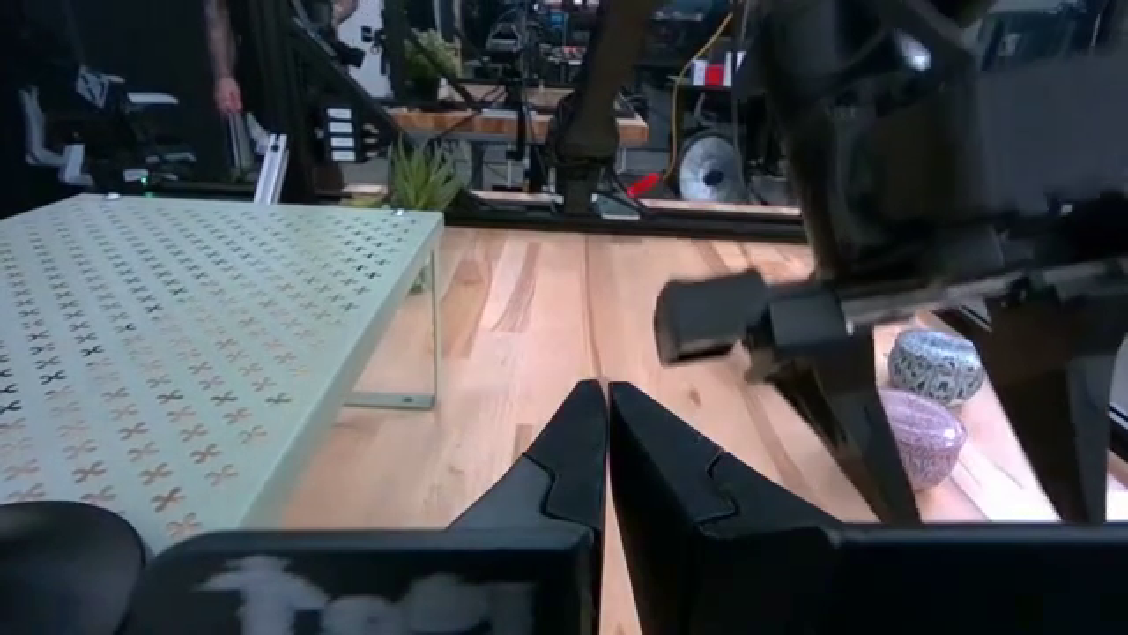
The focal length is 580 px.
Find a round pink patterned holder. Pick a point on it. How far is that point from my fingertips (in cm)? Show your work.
Where the fingertips would meet: at (615, 412), depth ≈ 10.9 cm
Round pink patterned holder: at (929, 433), depth ≈ 32.8 cm
Ahead = object depth - fingertip depth = 32.8 - 10.9 = 21.9 cm
Right of the fingertips ≈ 20.2 cm
Down from the fingertips ≈ 5.0 cm
Total distance = sqrt(ahead^2 + right^2 + down^2) = sqrt(21.9^2 + 20.2^2 + 5.0^2) = 30.2 cm
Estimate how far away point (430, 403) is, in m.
0.39
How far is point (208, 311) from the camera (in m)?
0.21
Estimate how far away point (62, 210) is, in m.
0.31
